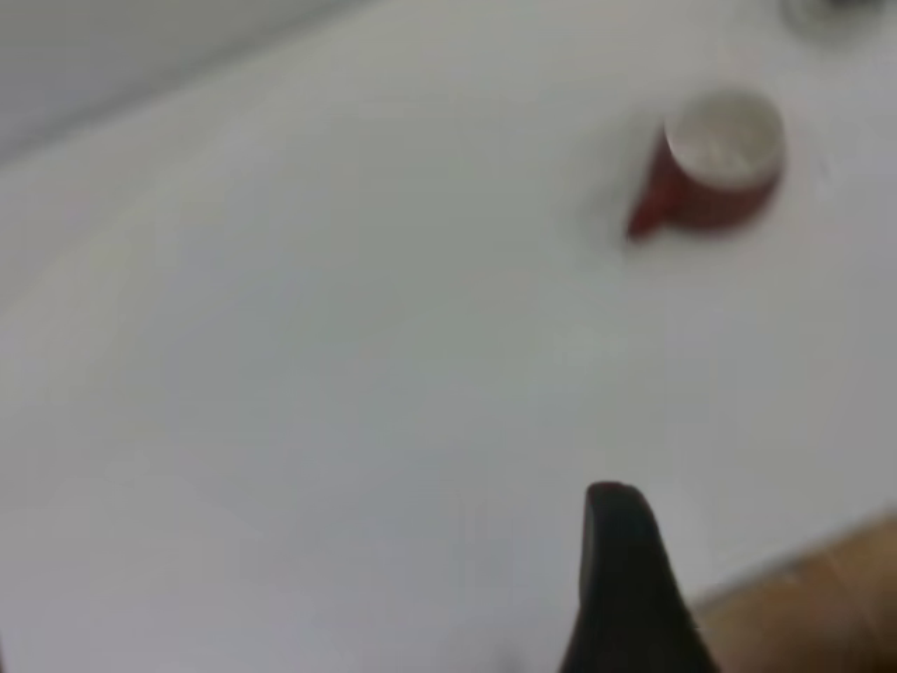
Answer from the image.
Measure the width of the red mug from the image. Around 0.089 m.
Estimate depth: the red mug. Around 0.600 m.
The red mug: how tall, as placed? Around 0.085 m.
